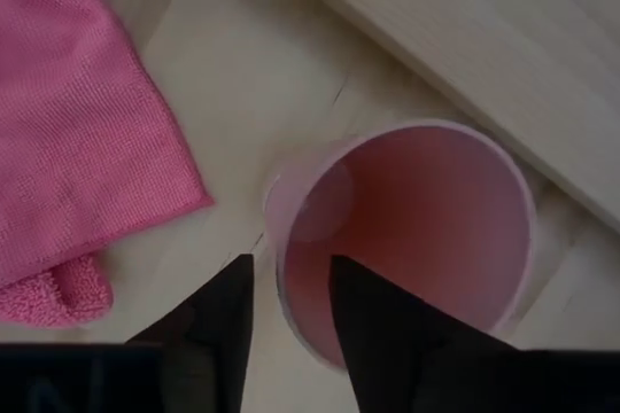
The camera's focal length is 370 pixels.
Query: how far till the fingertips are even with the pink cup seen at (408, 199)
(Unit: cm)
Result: About 4.4 cm, forward only.
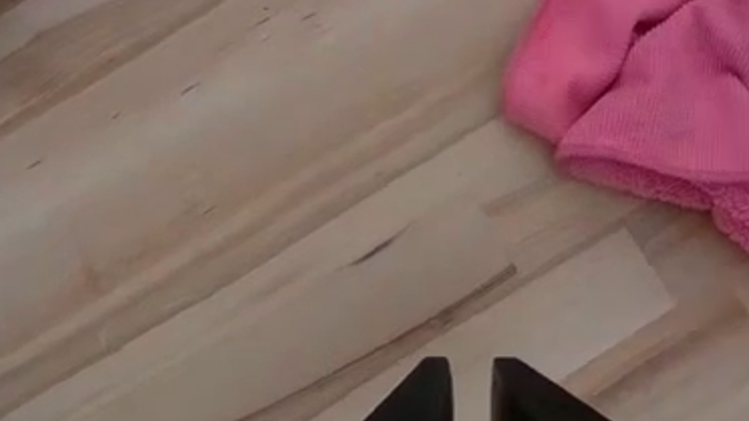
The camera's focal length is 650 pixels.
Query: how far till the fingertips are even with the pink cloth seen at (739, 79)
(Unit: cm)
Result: About 18.2 cm, forward only.
